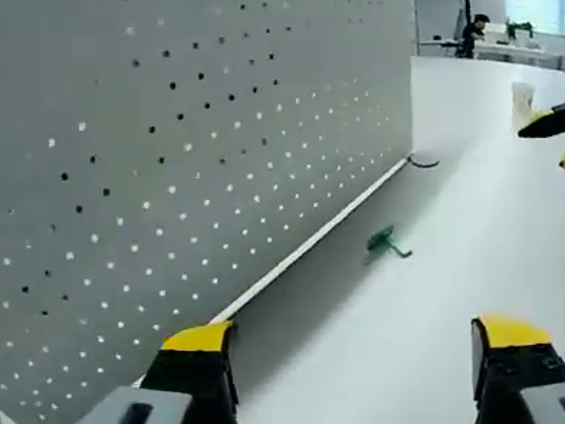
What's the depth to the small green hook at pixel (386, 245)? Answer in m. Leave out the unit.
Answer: 0.351
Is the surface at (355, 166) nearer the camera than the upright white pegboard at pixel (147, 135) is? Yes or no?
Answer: no
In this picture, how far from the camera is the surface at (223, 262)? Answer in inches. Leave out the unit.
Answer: 11.7
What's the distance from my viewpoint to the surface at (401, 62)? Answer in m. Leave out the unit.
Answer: 0.414
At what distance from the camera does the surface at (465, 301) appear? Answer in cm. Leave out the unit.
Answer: 25.1
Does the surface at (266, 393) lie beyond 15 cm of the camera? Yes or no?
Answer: yes
